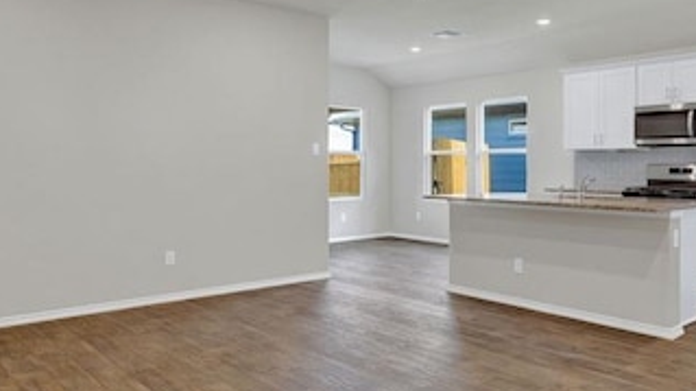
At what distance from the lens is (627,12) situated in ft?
19.1

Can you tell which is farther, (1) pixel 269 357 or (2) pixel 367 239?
(2) pixel 367 239

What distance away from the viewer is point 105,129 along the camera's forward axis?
5265mm

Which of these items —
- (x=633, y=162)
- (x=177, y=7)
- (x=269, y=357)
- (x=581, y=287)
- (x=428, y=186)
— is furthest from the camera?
(x=428, y=186)

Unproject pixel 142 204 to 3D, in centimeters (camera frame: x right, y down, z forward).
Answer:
(-167, 8, 547)

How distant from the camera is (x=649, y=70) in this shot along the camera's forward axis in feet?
21.5

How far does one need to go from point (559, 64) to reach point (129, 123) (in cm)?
515

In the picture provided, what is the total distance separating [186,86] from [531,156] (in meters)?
4.62

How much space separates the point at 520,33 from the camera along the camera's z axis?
22.7 feet

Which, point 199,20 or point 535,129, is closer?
point 199,20

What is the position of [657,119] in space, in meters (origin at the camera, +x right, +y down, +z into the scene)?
(3.26, -0.80, 6.42)

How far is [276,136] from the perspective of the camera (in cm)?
626

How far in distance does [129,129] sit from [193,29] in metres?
1.05

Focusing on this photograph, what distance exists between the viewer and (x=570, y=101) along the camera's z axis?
24.3 feet

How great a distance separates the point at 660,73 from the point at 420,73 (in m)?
3.67

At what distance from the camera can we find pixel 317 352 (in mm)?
3930

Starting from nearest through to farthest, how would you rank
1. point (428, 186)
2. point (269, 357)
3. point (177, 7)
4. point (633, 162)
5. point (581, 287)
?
point (269, 357), point (581, 287), point (177, 7), point (633, 162), point (428, 186)

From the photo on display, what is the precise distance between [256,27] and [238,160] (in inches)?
49.0

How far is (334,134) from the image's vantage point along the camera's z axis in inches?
387

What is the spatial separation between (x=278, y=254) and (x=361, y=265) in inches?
57.1

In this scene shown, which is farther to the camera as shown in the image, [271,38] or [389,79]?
[389,79]

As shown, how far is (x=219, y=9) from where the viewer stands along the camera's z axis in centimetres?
585

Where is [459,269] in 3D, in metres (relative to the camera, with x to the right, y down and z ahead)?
(1.01, 0.67, 5.62)
